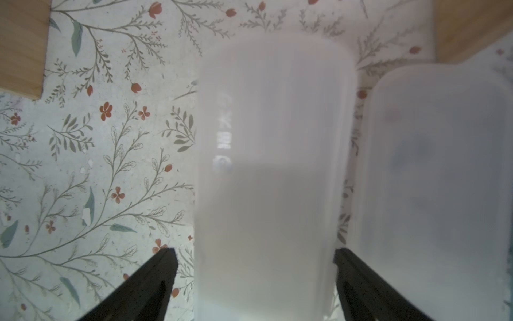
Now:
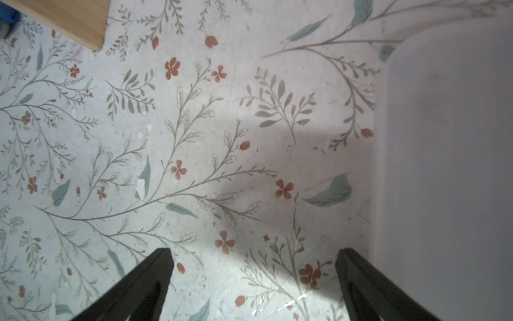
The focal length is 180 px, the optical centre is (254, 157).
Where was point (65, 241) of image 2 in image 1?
[16, 278]
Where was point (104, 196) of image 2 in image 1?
[53, 229]
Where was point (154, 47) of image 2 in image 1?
[89, 94]
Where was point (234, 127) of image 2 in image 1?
[159, 154]
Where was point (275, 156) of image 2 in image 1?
[191, 173]
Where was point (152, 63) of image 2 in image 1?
[88, 108]
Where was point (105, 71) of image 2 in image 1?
[46, 117]
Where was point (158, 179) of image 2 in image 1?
[101, 205]
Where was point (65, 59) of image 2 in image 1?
[5, 109]
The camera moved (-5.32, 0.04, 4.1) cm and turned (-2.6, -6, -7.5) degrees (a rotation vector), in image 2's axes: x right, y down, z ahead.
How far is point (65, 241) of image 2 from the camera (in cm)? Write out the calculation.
Match in image 1: (16, 278)
Lens distortion: small, but non-square pixels can throw off triangulation
Depth by eye: about 17.7 cm
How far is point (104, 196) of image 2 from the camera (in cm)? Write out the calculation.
Match in image 1: (53, 229)
Lens distortion: small
Corrected for the turn = (53, 229) rotated by (2.6, 6, 7.5) degrees = (87, 190)
Parallax in x = 87 - 104 = -17 px
Pixels from centre = 87 - 254 = -167 px
Depth = (focal length * move right - pixels from centre * move ahead) / parallax = (180 * (-5.32) - (-167) * 4.1) / (-17) = (-957.6 - (-684.7)) / (-17) = -272.9 / (-17) = 16.1 cm
